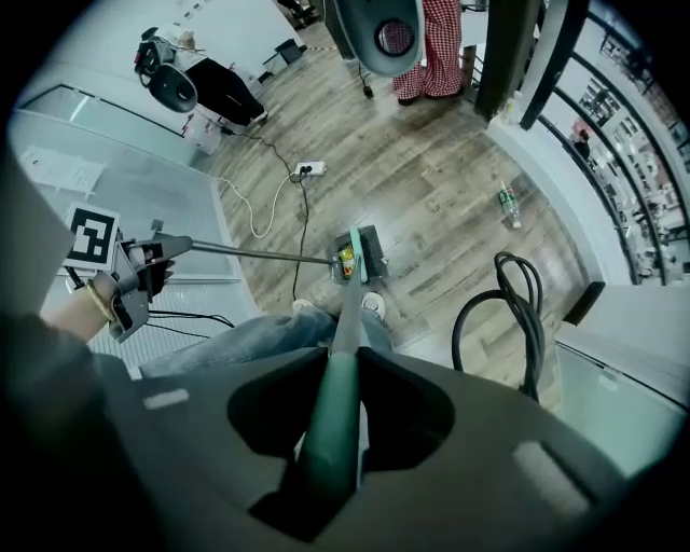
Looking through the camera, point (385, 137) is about 737 mm away.
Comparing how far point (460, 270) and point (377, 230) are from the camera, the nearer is point (460, 270).
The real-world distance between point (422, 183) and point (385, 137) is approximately 359 mm.
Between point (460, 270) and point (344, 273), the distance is 519 mm.
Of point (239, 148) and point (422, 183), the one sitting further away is point (239, 148).
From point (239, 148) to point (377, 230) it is 1690 mm.
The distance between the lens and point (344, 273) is 770 mm.
